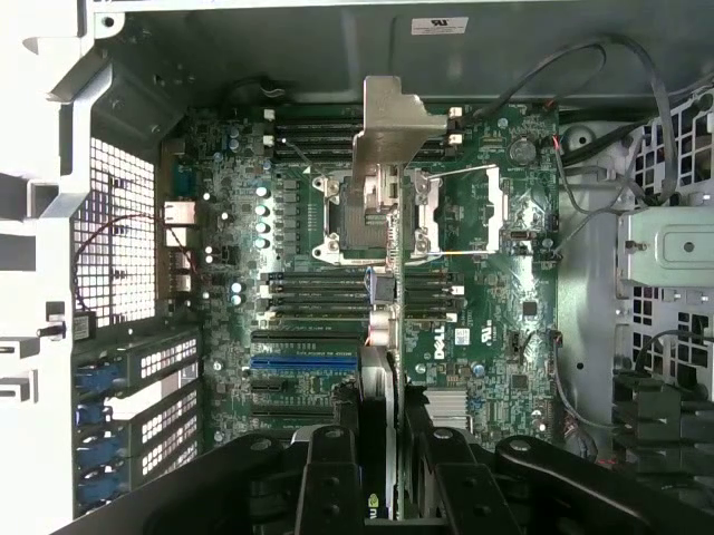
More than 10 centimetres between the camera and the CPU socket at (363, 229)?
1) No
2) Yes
2
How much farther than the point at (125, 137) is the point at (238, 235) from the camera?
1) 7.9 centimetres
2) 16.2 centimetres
1
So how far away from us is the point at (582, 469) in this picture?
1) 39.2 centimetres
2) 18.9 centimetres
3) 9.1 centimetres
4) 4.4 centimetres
3
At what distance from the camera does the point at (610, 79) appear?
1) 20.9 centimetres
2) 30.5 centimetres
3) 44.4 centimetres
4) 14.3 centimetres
2
